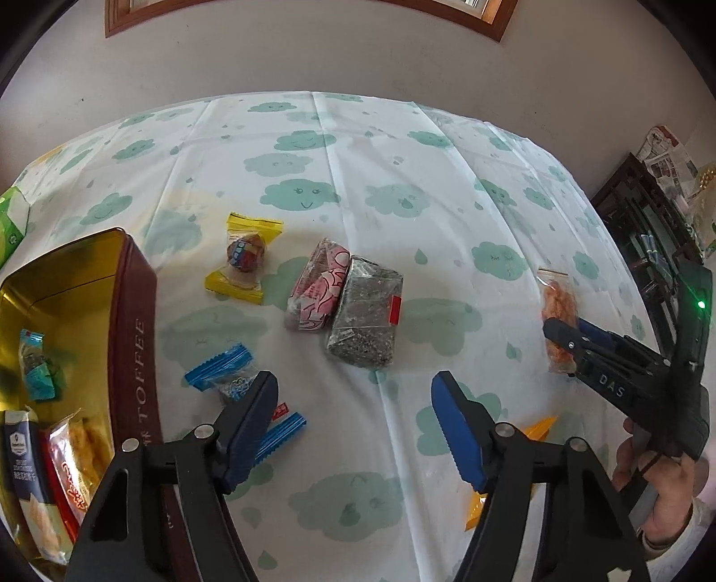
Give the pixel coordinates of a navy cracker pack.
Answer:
(27,474)

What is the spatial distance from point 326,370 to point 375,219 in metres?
0.133

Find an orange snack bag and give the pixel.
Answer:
[75,452]

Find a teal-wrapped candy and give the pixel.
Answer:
[38,371]

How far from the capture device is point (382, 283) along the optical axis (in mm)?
163

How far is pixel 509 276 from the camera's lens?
22.9cm

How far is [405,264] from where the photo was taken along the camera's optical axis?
209mm

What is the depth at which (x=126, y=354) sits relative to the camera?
10.4 cm

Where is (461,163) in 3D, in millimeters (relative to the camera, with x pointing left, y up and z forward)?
(-138, 185, 309)

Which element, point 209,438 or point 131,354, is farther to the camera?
point 131,354

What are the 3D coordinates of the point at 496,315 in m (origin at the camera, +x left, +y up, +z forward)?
(-0.114, -0.009, 0.204)

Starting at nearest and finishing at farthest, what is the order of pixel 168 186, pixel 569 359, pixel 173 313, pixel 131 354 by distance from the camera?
pixel 131 354
pixel 173 313
pixel 569 359
pixel 168 186

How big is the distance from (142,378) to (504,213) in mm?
362

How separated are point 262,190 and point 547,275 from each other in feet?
0.894

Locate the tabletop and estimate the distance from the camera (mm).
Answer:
(358, 178), 248 mm

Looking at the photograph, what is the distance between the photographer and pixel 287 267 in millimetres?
188

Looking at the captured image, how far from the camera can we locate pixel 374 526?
121 mm

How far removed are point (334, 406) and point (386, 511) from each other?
73mm

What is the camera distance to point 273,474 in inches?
4.99

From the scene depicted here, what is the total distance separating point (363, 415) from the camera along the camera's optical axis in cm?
15.2

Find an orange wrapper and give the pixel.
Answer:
(537, 430)

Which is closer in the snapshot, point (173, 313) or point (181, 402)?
point (181, 402)

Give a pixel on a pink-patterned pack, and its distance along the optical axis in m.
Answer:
[320, 286], 0.150 m
